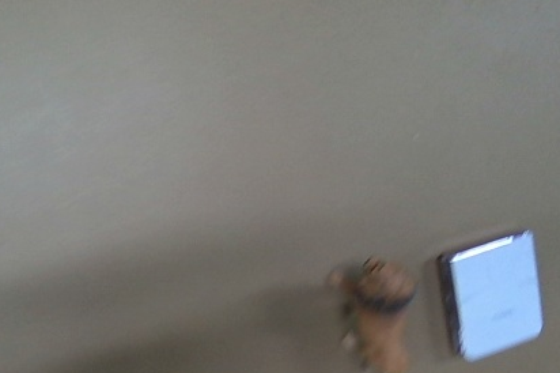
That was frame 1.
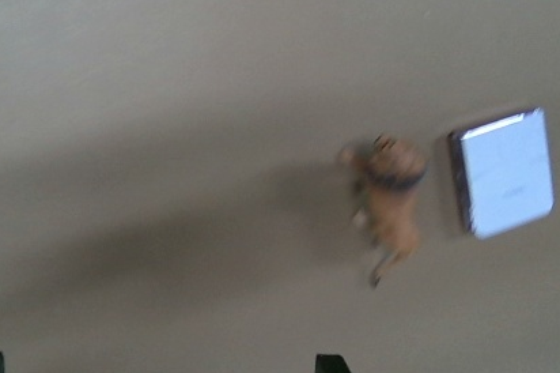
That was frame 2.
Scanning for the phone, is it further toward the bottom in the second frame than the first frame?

No.

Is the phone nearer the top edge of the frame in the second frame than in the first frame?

Yes.

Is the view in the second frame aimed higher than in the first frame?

No.

